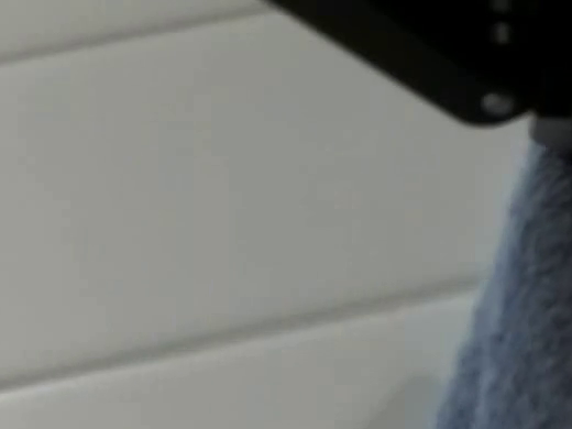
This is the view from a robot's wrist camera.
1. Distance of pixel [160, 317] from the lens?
7.5 in
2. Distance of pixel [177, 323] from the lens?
7.5 in
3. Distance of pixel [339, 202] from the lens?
7.4 in
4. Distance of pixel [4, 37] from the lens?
8.6 in
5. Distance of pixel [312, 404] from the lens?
7.0 in
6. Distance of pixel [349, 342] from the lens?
7.1 in
